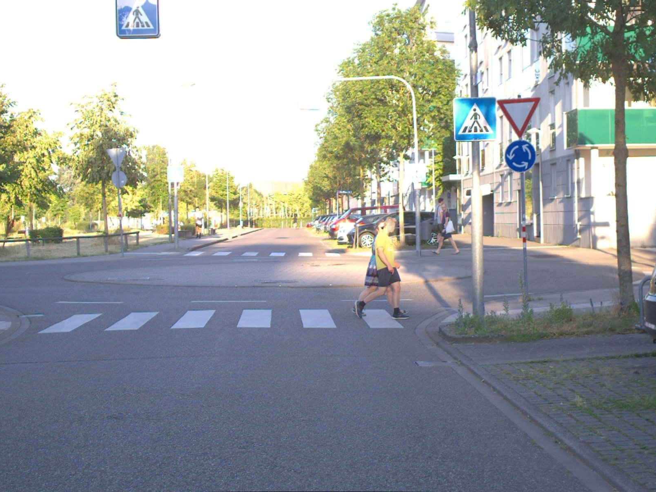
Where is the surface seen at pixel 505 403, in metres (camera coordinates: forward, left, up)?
(12.37, -1.56, -1.38)

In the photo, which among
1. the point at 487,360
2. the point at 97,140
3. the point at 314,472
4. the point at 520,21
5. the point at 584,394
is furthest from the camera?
the point at 97,140

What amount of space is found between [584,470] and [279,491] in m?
2.07

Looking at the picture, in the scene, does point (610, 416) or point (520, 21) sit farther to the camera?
point (520, 21)

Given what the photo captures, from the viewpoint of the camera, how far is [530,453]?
956 cm

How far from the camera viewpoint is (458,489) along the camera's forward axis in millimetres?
8208

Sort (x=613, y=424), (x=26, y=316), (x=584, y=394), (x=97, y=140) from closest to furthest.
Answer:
1. (x=613, y=424)
2. (x=584, y=394)
3. (x=26, y=316)
4. (x=97, y=140)

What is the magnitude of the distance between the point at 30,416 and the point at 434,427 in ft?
11.0

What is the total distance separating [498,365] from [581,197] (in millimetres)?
37350

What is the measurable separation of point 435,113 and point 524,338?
38.2 meters

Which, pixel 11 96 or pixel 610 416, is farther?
pixel 11 96

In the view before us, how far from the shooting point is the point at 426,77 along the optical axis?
2162 inches

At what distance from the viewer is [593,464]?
29.9 ft

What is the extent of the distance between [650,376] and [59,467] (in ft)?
21.7

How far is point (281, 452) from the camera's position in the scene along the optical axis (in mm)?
9555

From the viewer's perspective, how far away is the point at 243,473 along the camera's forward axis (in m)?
8.70

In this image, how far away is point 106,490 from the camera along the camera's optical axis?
26.8ft

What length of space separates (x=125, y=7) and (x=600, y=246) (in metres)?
26.4

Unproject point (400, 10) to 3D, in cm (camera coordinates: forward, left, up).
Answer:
(5351, -276, 891)

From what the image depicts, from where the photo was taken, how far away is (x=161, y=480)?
8.51 m

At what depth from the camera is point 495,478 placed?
8.65 meters

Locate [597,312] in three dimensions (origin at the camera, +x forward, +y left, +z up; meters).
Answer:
(22.05, -4.21, -1.03)

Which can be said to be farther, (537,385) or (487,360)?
(487,360)
